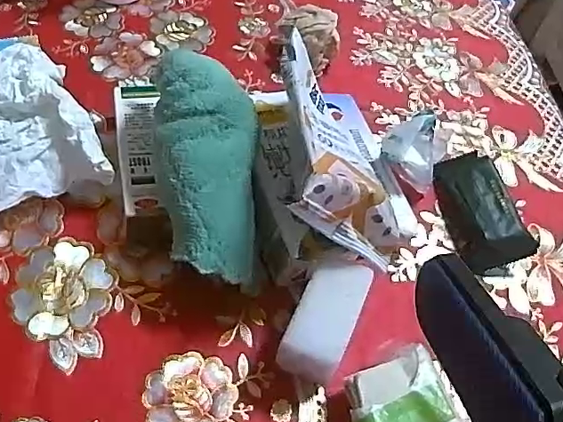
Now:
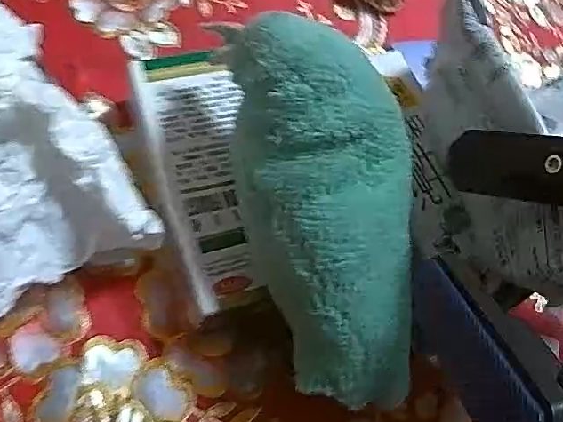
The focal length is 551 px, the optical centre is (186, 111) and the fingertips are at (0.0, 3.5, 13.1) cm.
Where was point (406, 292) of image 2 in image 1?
[244, 208]
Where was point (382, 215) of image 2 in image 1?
[227, 156]
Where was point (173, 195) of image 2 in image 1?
[124, 157]
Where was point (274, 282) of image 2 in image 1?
[164, 195]
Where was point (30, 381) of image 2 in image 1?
[19, 256]
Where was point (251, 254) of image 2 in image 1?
[156, 186]
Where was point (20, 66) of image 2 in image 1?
[47, 78]
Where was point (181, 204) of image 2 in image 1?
[127, 162]
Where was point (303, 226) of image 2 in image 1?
[175, 154]
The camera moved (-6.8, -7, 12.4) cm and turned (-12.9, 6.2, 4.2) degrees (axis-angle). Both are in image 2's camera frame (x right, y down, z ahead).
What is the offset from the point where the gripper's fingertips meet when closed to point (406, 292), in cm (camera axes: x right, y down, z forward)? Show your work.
Match in image 1: (244, 208)
Lens distortion: too large to triangulate
Depth ≈ 15.1 cm
Right of the camera ≈ 6.7 cm
Down from the camera ≈ 5.5 cm
From the fingertips = (right, down, depth) − fingertips = (6.7, 5.5, 15.1) − (0.0, 3.5, 13.1) = (6.7, 2.0, 2.0) cm
Between the fingers? no
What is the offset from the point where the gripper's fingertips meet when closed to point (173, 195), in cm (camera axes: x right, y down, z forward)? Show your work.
Match in image 1: (124, 157)
Lens distortion: small
Without the rotation = (124, 157) rotated by (12.9, -6.2, -4.2) degrees = (61, 39)
Disparity in y = 39 − 195 = -156 px
Pixels from centre = 39 − 111 = -72 px
Depth = (focal length × move down − pixels from centre × move ahead) / disparity = (551 × (-7) − (-72) × 12.4) / (-156) = (-3857 − (-892.8)) / (-156) = -2964.2 / (-156) = 19.0 cm
Right of the camera = (x − centre x) × depth / focal length = (173 − 186) × 19.0 / 551 = -0.4 cm
Down from the camera = (y − centre y) × depth / focal length = (195 − 111) × 19.0 / 551 = 2.9 cm
From the fingertips = (right, down, depth) − fingertips = (-0.4, 2.9, 19.0) − (0.0, 3.5, 13.1) = (-0.4, -0.6, 5.9) cm
Between the fingers? no
